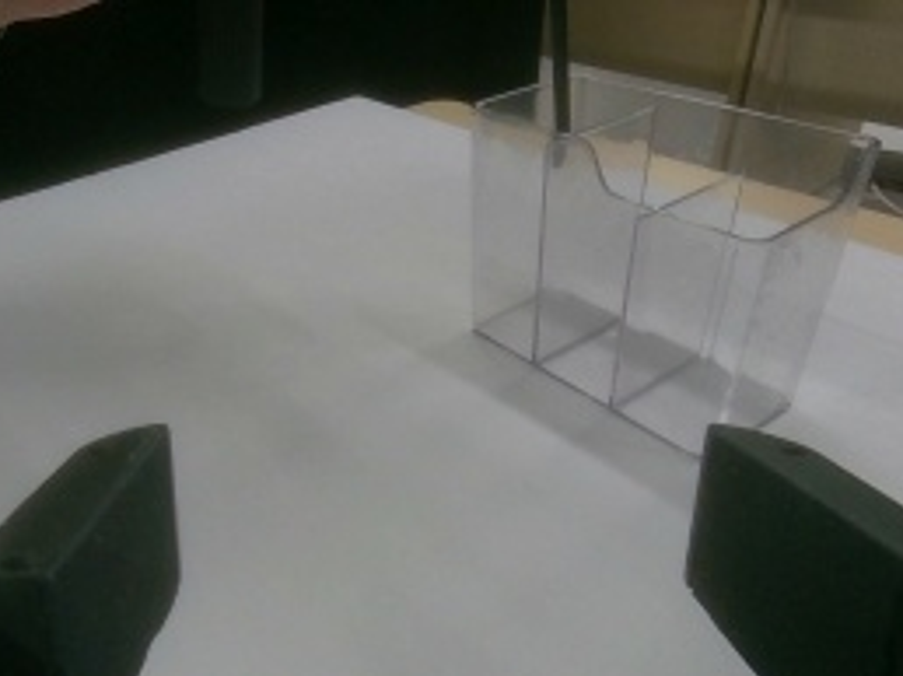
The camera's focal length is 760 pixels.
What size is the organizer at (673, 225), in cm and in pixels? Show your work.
True size ≈ 13.2 cm
Opposite edges: (475, 220), (825, 305)
Size in the image = √((825 − 475)² + (305 − 220)²) = 360 px
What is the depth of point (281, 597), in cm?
24.1
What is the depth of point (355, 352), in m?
0.348
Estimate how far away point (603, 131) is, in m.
0.294
